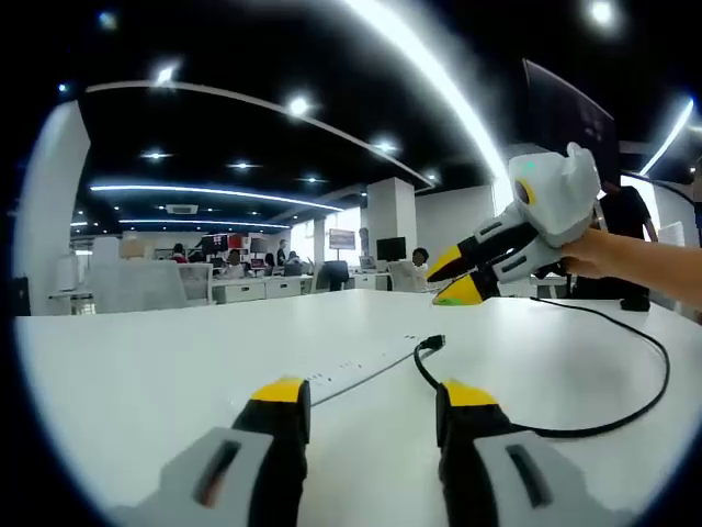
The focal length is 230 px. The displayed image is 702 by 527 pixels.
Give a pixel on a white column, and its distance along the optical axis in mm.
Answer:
(392,225), 4302 mm

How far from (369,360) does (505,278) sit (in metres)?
0.178

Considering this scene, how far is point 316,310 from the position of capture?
58.9 centimetres

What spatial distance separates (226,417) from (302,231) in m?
6.309

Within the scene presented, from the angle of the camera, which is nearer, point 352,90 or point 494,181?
point 352,90

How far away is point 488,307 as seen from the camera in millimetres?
524

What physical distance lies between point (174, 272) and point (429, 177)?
4754mm

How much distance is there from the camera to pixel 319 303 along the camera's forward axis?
694 mm

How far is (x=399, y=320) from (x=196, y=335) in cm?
39.8

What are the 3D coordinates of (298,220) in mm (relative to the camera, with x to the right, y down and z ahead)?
(-1871, -1380, 6028)

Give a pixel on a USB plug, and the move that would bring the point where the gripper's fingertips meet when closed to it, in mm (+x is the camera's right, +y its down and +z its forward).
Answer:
[434, 344], offset (89, 44, 154)

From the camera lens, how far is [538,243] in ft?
0.571

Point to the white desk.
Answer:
(163, 361)

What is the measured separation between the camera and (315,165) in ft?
13.464

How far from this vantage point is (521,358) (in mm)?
220

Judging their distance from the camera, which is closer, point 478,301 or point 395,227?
point 478,301

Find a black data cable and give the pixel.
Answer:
[548, 433]

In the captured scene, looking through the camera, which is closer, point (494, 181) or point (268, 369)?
point (268, 369)

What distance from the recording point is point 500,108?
6.783ft

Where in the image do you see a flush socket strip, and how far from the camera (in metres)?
(351,373), 0.226 metres

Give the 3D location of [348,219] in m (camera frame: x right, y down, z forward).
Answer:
(-0.530, -1.425, 6.268)

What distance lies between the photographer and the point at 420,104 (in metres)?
2.388
